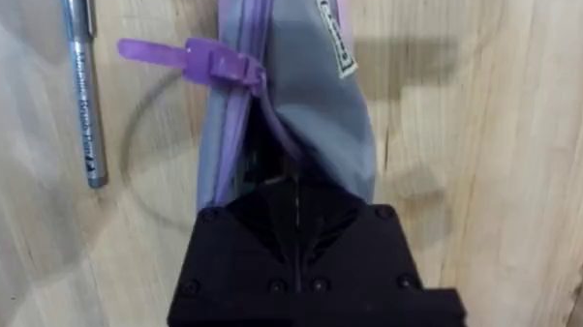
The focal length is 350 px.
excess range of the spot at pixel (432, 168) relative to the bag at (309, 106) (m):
0.08
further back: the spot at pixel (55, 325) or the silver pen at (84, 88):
spot at pixel (55, 325)
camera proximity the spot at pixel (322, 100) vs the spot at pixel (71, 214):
spot at pixel (322, 100)
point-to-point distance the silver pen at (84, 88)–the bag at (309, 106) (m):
0.15
